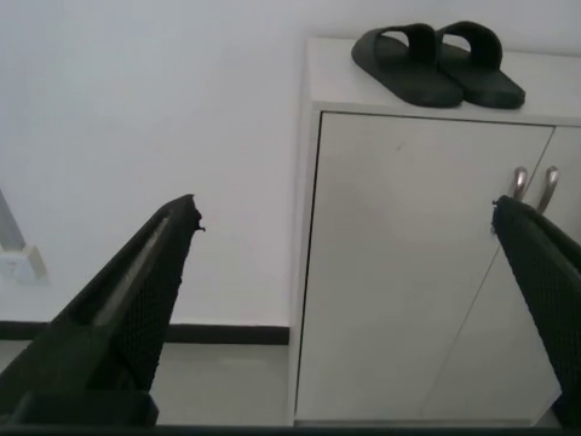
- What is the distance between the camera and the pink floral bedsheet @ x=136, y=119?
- I don't see the pink floral bedsheet anywhere in the frame.
- the depth at the black slippers @ x=438, y=63?
- 426 mm
